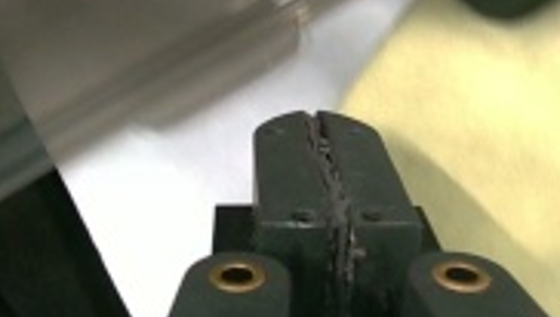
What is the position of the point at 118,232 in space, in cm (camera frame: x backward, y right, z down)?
(-13.9, -3.4, 1.5)

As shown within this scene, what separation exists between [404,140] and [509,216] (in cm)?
1.9

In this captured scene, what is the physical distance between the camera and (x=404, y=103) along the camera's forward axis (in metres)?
0.117

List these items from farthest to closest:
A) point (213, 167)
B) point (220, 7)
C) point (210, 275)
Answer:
1. point (220, 7)
2. point (213, 167)
3. point (210, 275)

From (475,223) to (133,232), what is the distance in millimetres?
72

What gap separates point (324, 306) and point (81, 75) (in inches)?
4.27

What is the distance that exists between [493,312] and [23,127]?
0.125 metres

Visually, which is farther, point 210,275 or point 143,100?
point 143,100

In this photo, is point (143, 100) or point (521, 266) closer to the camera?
point (521, 266)

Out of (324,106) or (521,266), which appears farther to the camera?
(324,106)

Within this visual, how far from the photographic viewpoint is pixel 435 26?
0.393ft

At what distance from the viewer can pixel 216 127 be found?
149 millimetres

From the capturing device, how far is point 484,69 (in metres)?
0.111

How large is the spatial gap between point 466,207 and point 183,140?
0.072m

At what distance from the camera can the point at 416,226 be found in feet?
0.240

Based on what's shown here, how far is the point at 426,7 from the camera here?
4.85 inches

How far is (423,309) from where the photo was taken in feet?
0.209

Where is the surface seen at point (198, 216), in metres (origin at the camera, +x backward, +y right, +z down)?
(-0.137, -0.017, 0.012)

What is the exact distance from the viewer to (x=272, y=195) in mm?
78

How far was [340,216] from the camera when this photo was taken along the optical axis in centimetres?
7.5

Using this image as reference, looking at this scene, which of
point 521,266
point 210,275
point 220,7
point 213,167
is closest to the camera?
point 210,275

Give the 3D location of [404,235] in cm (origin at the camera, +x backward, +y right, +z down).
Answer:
(-7.3, 1.3, 0.8)

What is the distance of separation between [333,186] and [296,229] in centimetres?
1.0
